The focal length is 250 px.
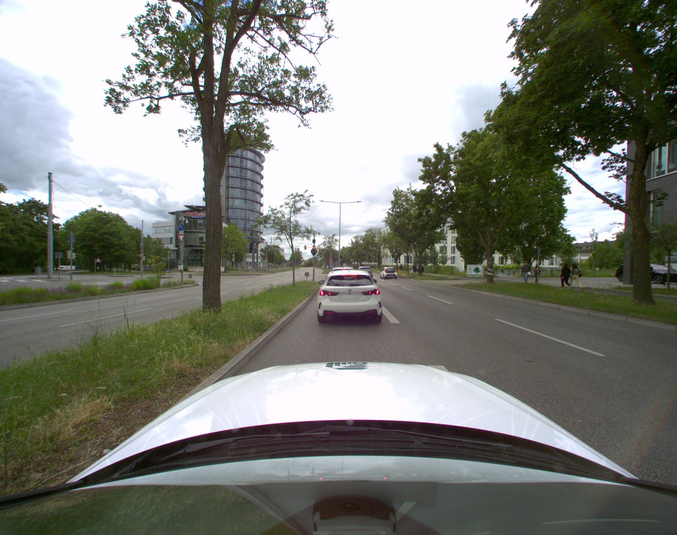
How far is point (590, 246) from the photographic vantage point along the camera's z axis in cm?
3125

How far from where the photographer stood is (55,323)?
752 cm

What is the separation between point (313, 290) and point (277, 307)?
7.09 m

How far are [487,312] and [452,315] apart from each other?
1472 millimetres

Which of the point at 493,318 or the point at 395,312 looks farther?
the point at 395,312

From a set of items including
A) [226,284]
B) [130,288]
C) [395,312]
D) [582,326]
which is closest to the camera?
[582,326]

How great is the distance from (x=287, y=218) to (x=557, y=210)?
96.8ft

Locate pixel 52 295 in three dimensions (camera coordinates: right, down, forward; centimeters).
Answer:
(-1401, 142, 1220)

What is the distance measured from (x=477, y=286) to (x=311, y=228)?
10.8m

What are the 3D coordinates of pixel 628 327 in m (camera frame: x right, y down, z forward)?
(6.90, 1.47, 6.12)

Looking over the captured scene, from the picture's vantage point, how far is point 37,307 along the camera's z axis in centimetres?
1106

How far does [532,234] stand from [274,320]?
33.3m

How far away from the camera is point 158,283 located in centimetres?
1939

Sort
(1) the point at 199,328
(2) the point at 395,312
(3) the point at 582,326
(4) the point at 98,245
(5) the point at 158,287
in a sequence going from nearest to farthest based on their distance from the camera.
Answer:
1. (1) the point at 199,328
2. (3) the point at 582,326
3. (2) the point at 395,312
4. (5) the point at 158,287
5. (4) the point at 98,245

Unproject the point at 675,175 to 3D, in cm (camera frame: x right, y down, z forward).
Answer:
(1978, -535, 1511)

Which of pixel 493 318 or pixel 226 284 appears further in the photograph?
pixel 226 284

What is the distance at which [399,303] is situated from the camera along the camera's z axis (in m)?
10.5

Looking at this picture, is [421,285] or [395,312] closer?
[395,312]

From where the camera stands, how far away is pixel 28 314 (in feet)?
30.7

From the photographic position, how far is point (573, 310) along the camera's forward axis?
824cm

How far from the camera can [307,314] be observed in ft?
27.5

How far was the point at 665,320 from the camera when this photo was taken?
19.7 feet

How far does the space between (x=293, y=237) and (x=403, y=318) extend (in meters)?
10.3
